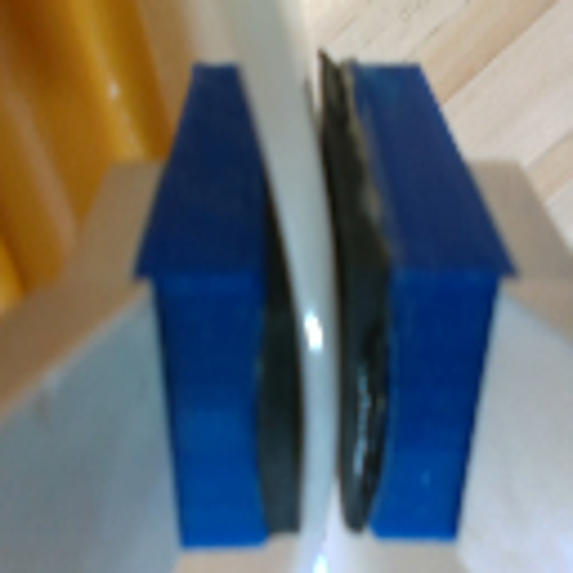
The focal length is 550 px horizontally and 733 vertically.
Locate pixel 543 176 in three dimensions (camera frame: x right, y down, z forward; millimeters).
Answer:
(170, -54, 369)

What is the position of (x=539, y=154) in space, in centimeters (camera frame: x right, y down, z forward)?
(16.2, -6.3, 35.9)

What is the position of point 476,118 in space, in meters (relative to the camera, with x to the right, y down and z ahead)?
(0.113, -0.075, 0.333)

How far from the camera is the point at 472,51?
30.9cm

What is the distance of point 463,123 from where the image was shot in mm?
332

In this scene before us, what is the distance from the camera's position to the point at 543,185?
0.373 metres

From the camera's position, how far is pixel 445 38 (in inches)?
11.87

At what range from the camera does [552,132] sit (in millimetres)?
352

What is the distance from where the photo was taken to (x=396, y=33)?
0.962 feet

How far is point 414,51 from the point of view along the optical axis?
0.987 feet

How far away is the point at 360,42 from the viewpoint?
29.1cm

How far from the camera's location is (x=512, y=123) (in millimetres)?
341
